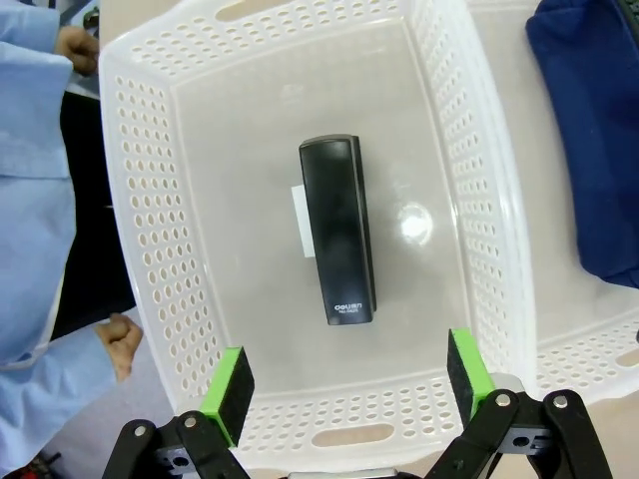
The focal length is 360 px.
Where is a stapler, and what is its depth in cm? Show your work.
Position in the image: (338, 242)
Opposite edges: (327, 135), (352, 323)
Apparent size = sqrt((352 - 327)^2 + (323 - 135)^2) = 190 px
Real size: about 11.0 cm
Distance from the camera = focal length * real size / apparent size = 360 * 11.0 / 190 = 20.8 cm
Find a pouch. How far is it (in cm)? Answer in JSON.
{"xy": [594, 131], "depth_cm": 18.0}
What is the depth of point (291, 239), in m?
0.252
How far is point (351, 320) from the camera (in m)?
0.214
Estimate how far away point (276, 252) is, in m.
0.254
